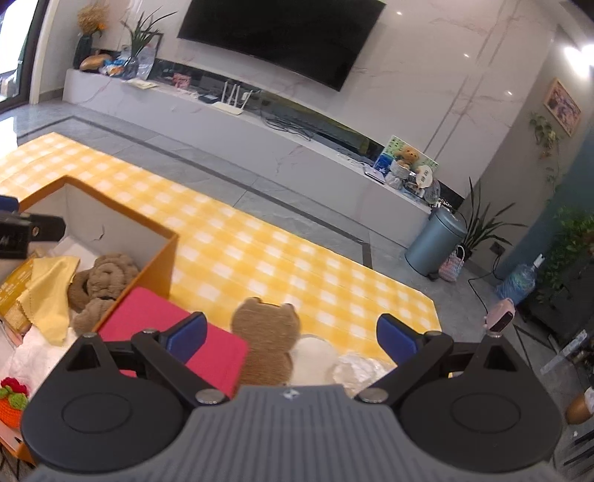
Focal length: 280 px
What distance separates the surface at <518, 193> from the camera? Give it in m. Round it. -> 1.6 metres.
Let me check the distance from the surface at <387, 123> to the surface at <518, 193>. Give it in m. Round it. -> 1.2 metres.
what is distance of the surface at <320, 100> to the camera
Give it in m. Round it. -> 1.6 metres.
